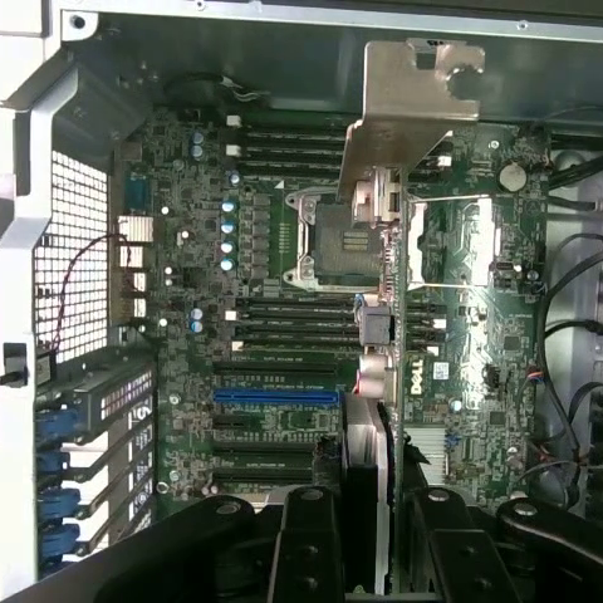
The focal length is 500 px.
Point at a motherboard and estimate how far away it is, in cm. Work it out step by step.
Position in the image: (261, 270)
Opposite edges: (136, 312), (533, 312)
Span in the image = 533 - 136 = 397 px
True span ≈ 29.0 cm
Distance from the camera = focal length · true span / span in the image = 500 · 29.0 / 397 = 36.5 cm
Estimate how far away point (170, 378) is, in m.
0.365
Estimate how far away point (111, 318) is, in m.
0.324
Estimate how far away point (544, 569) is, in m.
0.094
